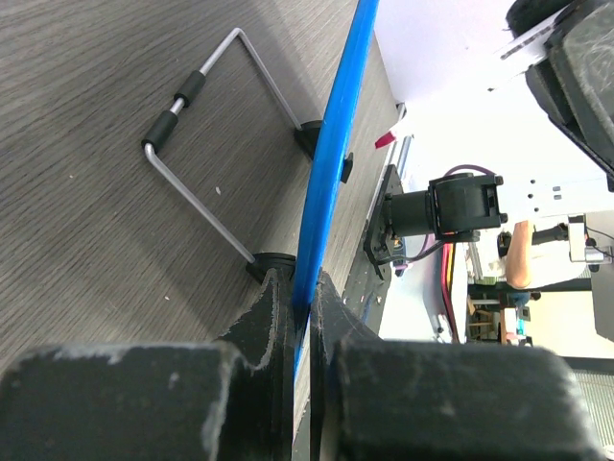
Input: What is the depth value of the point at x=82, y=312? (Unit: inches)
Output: Depth: 6.7 inches.
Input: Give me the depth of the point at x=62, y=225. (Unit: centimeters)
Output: Its depth is about 16.7 centimeters.
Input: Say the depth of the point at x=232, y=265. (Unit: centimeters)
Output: Approximately 26.2 centimeters.
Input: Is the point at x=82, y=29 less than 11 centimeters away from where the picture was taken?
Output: no
